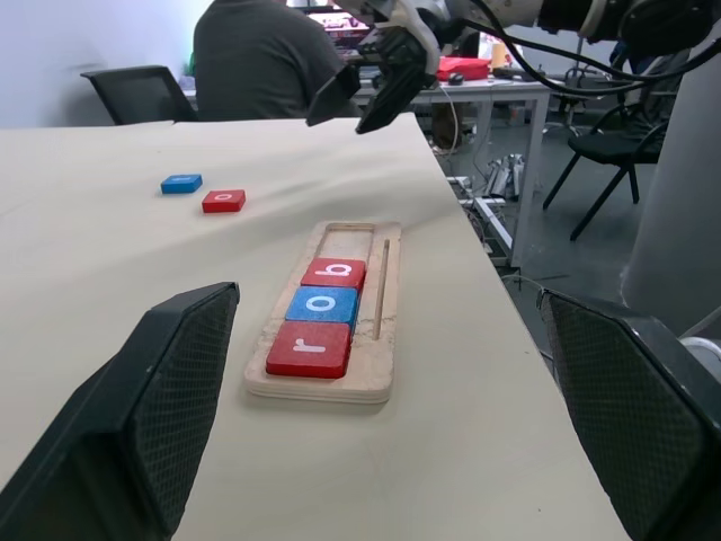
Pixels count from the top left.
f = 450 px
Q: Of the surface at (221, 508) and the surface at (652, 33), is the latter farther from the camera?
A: Yes
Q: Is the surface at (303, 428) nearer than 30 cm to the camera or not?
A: Yes
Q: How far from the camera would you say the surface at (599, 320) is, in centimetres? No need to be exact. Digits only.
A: 8
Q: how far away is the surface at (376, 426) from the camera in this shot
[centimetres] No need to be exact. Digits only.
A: 17
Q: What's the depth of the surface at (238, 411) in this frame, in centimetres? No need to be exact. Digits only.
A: 18
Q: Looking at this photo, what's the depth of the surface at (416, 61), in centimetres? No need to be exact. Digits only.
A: 34
